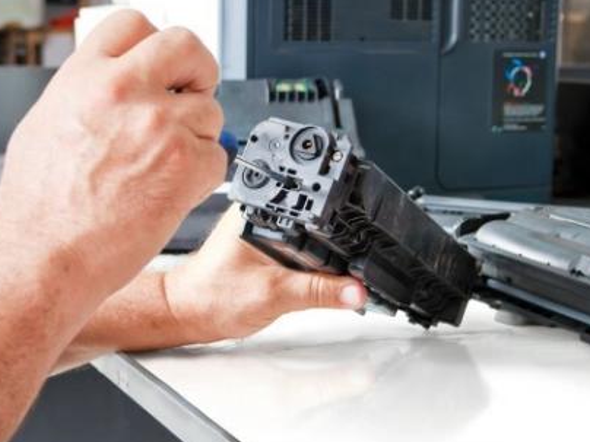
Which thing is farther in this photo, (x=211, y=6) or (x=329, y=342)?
(x=211, y=6)

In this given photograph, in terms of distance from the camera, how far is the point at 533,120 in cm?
177

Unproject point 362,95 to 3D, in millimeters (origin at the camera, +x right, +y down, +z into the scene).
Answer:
(94, -174, 1651)

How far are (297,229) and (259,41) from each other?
72 centimetres

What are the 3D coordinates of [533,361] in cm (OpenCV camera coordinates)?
(20, 12, 99)

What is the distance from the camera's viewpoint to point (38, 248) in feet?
2.38

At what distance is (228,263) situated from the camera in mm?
1020

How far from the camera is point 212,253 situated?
103 cm

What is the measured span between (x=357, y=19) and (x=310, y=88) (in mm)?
138

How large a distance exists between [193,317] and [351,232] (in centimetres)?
17

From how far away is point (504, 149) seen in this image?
1.75m

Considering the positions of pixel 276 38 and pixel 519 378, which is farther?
pixel 276 38

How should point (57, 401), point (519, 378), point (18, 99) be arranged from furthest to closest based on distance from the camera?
point (18, 99), point (57, 401), point (519, 378)

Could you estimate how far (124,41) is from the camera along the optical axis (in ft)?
2.62

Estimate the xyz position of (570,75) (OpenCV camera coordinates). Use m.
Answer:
(0.62, -0.33, 2.66)

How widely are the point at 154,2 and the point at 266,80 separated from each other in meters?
0.33

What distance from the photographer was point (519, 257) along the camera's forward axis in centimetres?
107

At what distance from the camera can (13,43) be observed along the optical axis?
758cm

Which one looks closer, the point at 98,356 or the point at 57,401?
the point at 98,356

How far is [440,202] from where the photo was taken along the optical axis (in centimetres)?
125

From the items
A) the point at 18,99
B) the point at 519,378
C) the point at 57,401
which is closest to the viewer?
the point at 519,378

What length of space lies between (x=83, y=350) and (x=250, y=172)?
238 mm

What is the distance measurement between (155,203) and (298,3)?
88 cm
